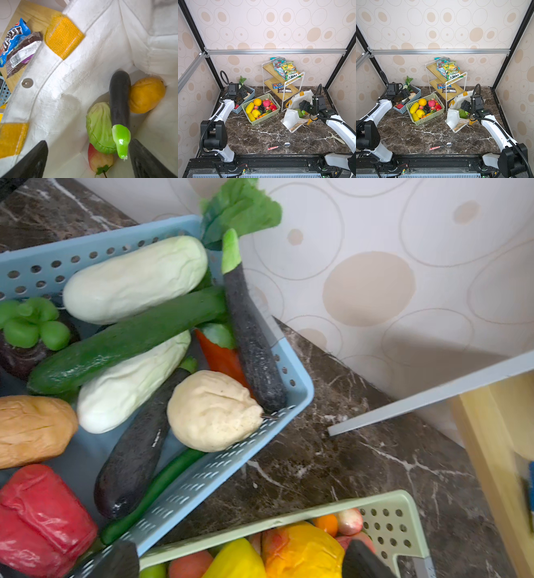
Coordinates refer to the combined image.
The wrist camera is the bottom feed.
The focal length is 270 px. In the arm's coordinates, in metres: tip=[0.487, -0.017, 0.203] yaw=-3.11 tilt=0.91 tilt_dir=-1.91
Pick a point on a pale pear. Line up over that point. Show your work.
Pale pear: pixel (211, 412)
Spot straight below the gripper: (151, 531)
Error right in the picture ≈ 0.027 m
Error up in the picture ≈ 0.088 m
Picture right, in the arm's axes = (cos(yaw), sin(yaw)) = (cos(-3.11), sin(-3.11)) = (-1.000, -0.032)
Picture up, in the arm's axes = (-sin(yaw), cos(yaw)) = (0.032, -1.000)
Move = error right * picture right + error up * picture up = 0.027 * (-1.000, -0.032) + 0.088 * (0.032, -1.000) = (-0.024, -0.089) m
Goal = tip + move = (0.487, -0.017) + (-0.024, -0.089) = (0.463, -0.106) m
Length of the move = sqrt((-0.024)^2 + (-0.089)^2) = 0.092 m
Lined up already (within 0.02 m)? 0.092 >= 0.02, so no
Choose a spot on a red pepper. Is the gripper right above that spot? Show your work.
Red pepper: pixel (31, 521)
Spot straight below the gripper: (151, 531)
Error right in the picture ≈ -0.085 m
Error up in the picture ≈ 0.011 m
Picture right, in the arm's axes = (cos(yaw), sin(yaw)) = (cos(-3.11), sin(-3.11)) = (-1.000, -0.032)
Picture up, in the arm's axes = (-sin(yaw), cos(yaw)) = (0.032, -1.000)
Move = error right * picture right + error up * picture up = -0.085 * (-1.000, -0.032) + 0.011 * (0.032, -1.000) = (0.085, -0.008) m
Goal = tip + move = (0.487, -0.017) + (0.085, -0.008) = (0.572, -0.025) m
Length of the move = sqrt(0.085^2 + (-0.008)^2) = 0.085 m
Lined up (within 0.02 m)? 0.085 >= 0.02, so no
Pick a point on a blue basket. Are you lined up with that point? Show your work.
Blue basket: pixel (295, 396)
Spot straight below the gripper: (151, 531)
Error right in the picture ≈ 0.120 m
Error up in the picture ≈ 0.121 m
Picture right, in the arm's axes = (cos(yaw), sin(yaw)) = (cos(-3.11), sin(-3.11)) = (-1.000, -0.032)
Picture up, in the arm's axes = (-sin(yaw), cos(yaw)) = (0.032, -1.000)
Move = error right * picture right + error up * picture up = 0.120 * (-1.000, -0.032) + 0.121 * (0.032, -1.000) = (-0.116, -0.125) m
Goal = tip + move = (0.487, -0.017) + (-0.116, -0.125) = (0.371, -0.142) m
Length of the move = sqrt((-0.116)^2 + (-0.125)^2) = 0.171 m
Lined up (within 0.02 m)? 0.171 >= 0.02, so no
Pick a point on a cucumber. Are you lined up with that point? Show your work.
Cucumber: pixel (127, 341)
Spot straight below the gripper: (151, 531)
Error right in the picture ≈ -0.045 m
Error up in the picture ≈ 0.135 m
Picture right, in the arm's axes = (cos(yaw), sin(yaw)) = (cos(-3.11), sin(-3.11)) = (-1.000, -0.032)
Picture up, in the arm's axes = (-sin(yaw), cos(yaw)) = (0.032, -1.000)
Move = error right * picture right + error up * picture up = -0.045 * (-1.000, -0.032) + 0.135 * (0.032, -1.000) = (0.049, -0.134) m
Goal = tip + move = (0.487, -0.017) + (0.049, -0.134) = (0.536, -0.151) m
Length of the move = sqrt(0.049^2 + (-0.134)^2) = 0.143 m
Lined up (within 0.02 m)? 0.143 >= 0.02, so no
